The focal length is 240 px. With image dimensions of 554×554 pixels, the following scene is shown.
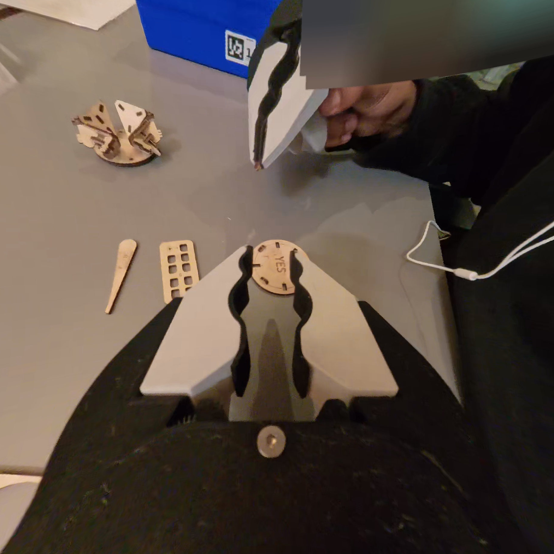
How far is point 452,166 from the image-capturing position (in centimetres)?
28.2

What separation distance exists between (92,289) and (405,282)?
0.249 meters

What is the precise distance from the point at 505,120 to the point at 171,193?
343 millimetres

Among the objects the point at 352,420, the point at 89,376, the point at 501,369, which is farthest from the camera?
the point at 501,369

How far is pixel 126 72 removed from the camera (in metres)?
0.302

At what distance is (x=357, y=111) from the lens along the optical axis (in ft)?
0.716

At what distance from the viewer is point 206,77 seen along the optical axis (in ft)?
1.090

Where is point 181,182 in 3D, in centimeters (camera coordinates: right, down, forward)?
(-9.1, -9.0, 22.9)

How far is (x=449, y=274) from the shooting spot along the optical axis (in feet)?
0.781

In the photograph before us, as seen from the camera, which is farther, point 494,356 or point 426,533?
point 494,356

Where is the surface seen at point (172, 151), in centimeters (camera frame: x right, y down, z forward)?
(-10.7, -12.9, 24.8)

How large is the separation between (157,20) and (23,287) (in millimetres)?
372

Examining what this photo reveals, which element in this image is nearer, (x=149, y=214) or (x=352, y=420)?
(x=352, y=420)

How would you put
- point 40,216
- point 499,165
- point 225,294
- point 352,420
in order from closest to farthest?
point 352,420 < point 225,294 < point 40,216 < point 499,165

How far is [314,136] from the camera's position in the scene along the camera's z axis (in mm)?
181

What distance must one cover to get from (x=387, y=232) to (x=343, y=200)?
57 mm

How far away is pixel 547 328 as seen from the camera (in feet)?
0.485

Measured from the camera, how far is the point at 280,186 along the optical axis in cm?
25.2

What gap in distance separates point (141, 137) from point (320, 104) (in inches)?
6.13

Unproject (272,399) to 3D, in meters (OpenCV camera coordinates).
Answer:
(-0.003, 0.077, 0.154)

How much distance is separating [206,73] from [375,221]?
12.39 inches

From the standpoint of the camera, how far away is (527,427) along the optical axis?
14.6 centimetres

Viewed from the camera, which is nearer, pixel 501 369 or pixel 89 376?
pixel 89 376
